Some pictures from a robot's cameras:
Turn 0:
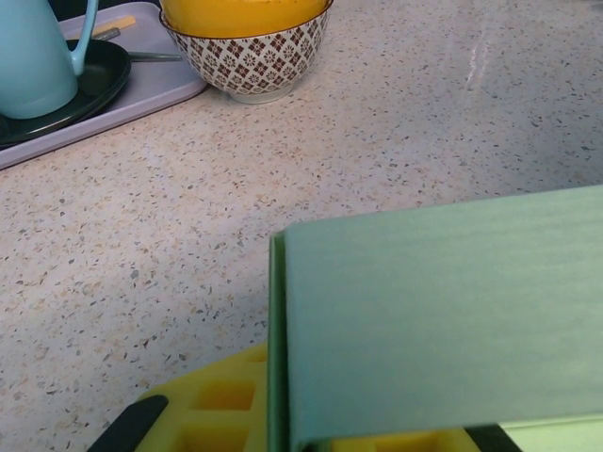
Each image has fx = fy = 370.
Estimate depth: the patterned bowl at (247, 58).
Roughly 0.218 meters from the viewpoint.
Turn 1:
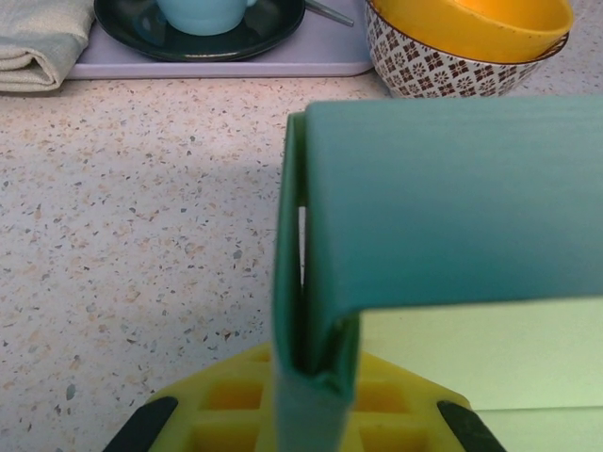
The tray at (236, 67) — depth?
The camera is 0.239 meters from the tray at (236, 67).
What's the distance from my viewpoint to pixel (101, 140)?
I'd estimate 0.212 meters.
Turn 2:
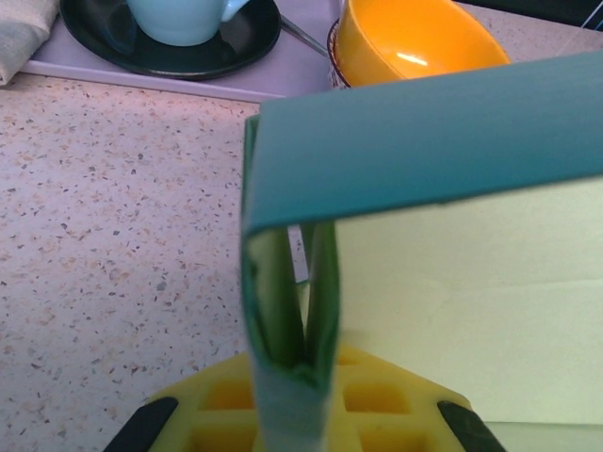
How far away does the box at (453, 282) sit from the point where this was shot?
Maybe 0.078 meters.
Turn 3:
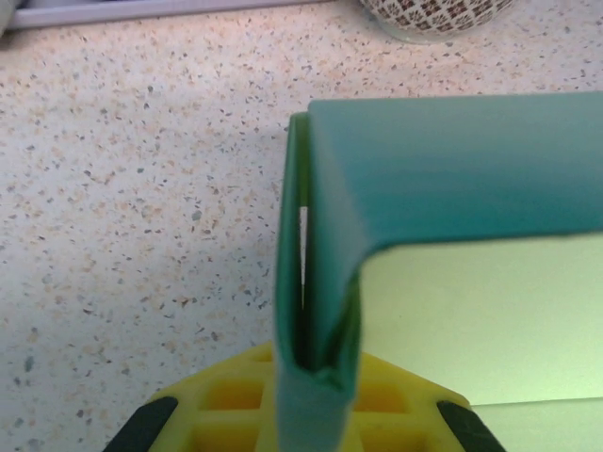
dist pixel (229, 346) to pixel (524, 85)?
The distance is about 0.199 meters.
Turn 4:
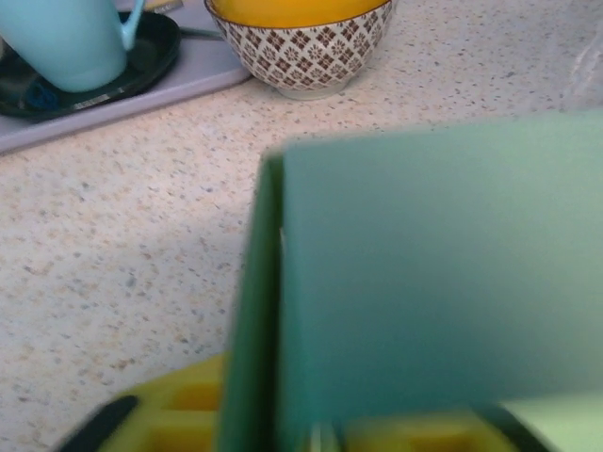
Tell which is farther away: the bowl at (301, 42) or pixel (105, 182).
Pixel (105, 182) is more distant.
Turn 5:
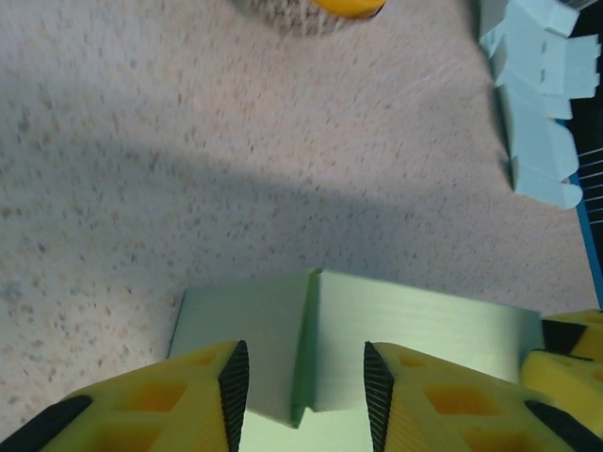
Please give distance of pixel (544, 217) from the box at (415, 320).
About 0.424 meters apart.
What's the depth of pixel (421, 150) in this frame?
0.330 meters.
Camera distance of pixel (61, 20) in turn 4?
Depth: 0.230 meters.
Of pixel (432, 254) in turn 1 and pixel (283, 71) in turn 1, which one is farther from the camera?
Pixel (283, 71) in turn 1 is the farther one.
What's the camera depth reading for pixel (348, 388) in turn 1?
It's 0.069 meters away.
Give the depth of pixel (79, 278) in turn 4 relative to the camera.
About 0.176 meters.
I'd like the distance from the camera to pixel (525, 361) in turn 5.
Its depth is about 0.162 meters.
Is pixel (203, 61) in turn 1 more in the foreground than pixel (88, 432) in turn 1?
no
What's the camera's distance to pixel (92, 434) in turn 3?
Roughly 0.129 meters from the viewpoint.
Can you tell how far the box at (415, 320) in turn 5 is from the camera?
0.130 meters or so.
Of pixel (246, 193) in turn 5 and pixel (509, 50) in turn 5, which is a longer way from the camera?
Pixel (509, 50) in turn 5 is the farther one.
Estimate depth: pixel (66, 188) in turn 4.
0.218 meters, roughly.
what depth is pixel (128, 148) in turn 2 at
It's 0.218 meters away.
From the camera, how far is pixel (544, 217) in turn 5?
0.458 meters or so.
